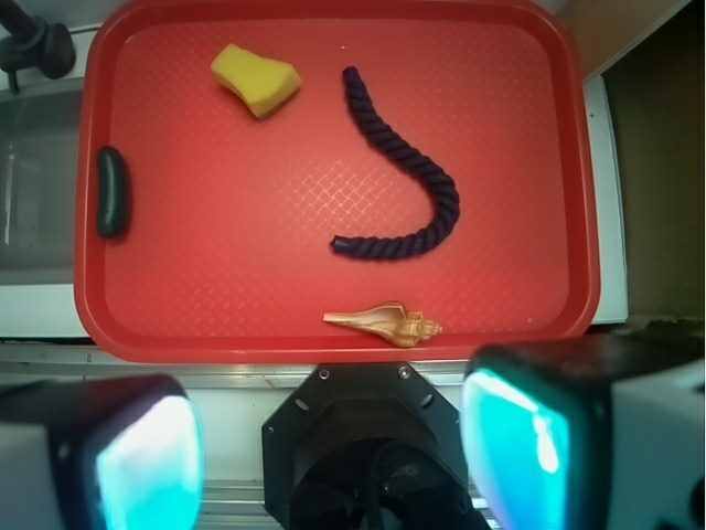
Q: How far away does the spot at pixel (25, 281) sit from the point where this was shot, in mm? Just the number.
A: 291
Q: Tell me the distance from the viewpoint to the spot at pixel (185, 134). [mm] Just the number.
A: 287
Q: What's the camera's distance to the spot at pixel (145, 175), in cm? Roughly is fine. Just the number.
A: 28
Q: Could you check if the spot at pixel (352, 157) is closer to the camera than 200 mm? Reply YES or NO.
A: NO
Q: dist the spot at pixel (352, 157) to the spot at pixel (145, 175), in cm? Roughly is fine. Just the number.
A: 17
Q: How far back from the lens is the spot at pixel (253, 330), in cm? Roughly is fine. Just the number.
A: 28
